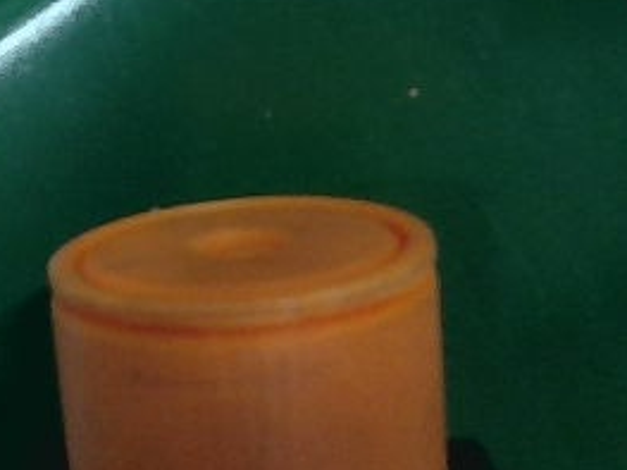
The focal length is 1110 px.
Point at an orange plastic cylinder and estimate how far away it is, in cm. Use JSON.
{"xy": [246, 342], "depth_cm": 12.3}
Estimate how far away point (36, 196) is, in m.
0.175
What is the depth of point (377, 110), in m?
0.160
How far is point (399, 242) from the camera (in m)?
0.140
